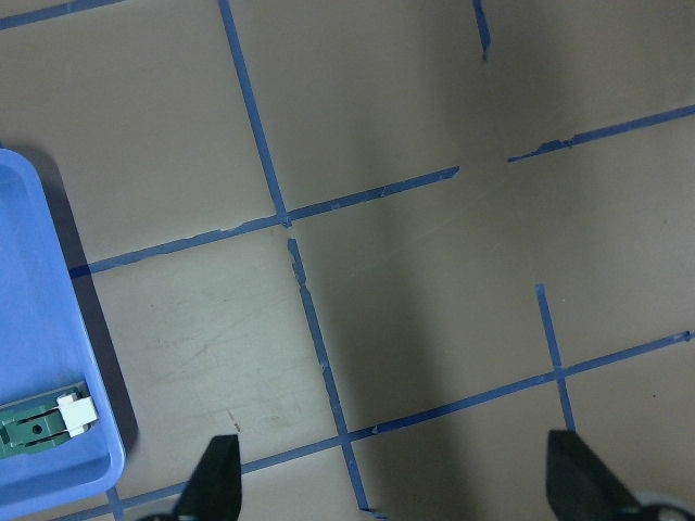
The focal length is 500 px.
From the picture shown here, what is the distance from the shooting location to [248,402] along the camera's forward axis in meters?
0.511

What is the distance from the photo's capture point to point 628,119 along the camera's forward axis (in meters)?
0.527

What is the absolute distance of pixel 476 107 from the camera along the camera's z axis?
1.673 feet

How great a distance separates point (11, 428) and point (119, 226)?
20.6cm

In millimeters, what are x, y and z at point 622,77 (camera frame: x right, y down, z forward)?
(282, -190, 523)

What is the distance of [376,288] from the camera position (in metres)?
0.515

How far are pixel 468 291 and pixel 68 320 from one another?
0.388 m

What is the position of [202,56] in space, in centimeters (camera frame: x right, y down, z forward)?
(-14.3, -19.4, 47.9)

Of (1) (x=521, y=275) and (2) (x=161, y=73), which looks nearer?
(2) (x=161, y=73)

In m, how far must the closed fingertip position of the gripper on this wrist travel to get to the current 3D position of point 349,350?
0.359

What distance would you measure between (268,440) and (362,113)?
0.345 metres

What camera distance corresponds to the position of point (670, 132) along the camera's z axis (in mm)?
533

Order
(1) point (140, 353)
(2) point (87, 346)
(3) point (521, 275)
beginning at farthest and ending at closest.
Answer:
(3) point (521, 275) > (1) point (140, 353) > (2) point (87, 346)

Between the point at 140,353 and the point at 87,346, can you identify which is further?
the point at 140,353

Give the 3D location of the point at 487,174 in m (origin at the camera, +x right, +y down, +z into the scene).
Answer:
(0.138, -0.088, 0.517)

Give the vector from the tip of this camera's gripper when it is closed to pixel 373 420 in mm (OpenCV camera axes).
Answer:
(10, 110, 366)

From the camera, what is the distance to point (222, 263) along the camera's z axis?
1.630ft

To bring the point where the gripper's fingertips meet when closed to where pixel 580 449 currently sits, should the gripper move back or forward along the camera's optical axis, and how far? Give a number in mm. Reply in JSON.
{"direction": "back", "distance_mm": 30}

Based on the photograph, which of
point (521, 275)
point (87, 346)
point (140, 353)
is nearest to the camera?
point (87, 346)

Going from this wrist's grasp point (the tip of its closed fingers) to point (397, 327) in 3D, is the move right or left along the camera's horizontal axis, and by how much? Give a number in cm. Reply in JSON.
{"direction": "right", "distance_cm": 3.5}

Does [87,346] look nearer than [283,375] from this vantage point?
Yes

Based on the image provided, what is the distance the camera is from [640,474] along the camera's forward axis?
56.2 cm

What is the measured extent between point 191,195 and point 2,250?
7.19 inches

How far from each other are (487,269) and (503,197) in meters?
0.077

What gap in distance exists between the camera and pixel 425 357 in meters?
0.526

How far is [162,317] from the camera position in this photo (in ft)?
1.626

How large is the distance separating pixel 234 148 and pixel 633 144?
0.415m
